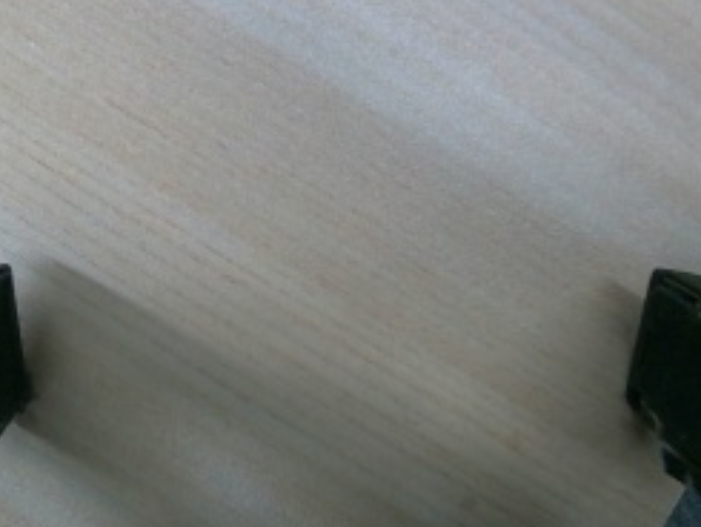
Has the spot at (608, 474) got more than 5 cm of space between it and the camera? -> Yes.
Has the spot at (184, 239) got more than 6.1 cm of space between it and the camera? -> Yes.
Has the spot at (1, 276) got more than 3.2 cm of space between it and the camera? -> Yes.
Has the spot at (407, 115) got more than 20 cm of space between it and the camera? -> No.
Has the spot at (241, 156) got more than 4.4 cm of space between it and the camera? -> Yes.
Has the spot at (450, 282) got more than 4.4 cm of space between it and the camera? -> Yes.
